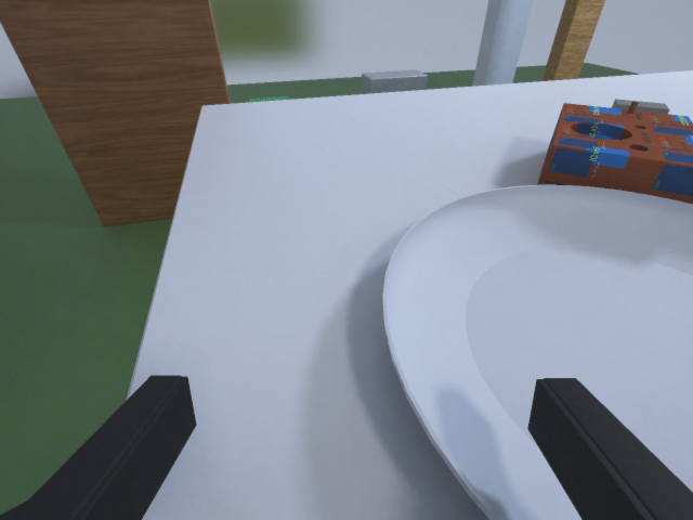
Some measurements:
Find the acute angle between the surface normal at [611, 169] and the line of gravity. approximately 90 degrees
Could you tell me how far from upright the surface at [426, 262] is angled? approximately 65 degrees
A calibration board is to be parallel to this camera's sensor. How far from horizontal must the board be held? approximately 52 degrees
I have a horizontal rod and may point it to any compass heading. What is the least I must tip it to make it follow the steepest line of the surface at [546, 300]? approximately 0 degrees
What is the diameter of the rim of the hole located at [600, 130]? approximately 4 cm
